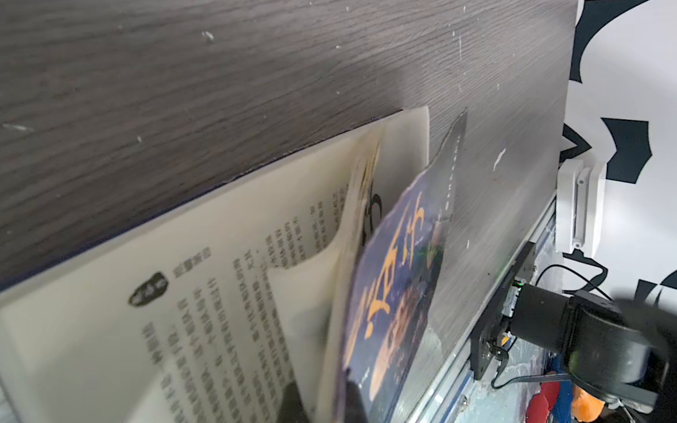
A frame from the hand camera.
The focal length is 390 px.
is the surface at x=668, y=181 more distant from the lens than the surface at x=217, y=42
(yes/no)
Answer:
Yes
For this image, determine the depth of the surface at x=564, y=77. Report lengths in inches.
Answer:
21.5
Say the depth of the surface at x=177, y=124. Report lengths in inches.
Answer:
4.9
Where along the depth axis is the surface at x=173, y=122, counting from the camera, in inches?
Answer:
4.8
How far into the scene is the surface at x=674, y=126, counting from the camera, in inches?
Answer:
23.2
